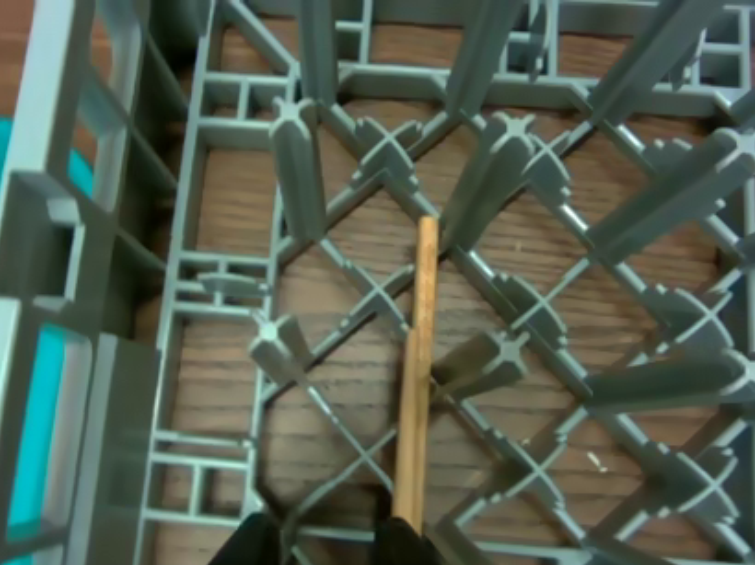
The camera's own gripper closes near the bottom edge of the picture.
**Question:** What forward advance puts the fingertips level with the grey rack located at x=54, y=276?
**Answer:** approx. 6.7 cm

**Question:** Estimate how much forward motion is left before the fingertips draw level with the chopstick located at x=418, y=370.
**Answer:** approx. 9.4 cm

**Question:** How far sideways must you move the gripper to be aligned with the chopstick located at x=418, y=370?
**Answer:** right 3.0 cm

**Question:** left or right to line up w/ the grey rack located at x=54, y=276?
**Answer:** left

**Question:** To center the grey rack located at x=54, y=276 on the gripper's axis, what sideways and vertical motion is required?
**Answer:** left 6.7 cm, up 2.1 cm

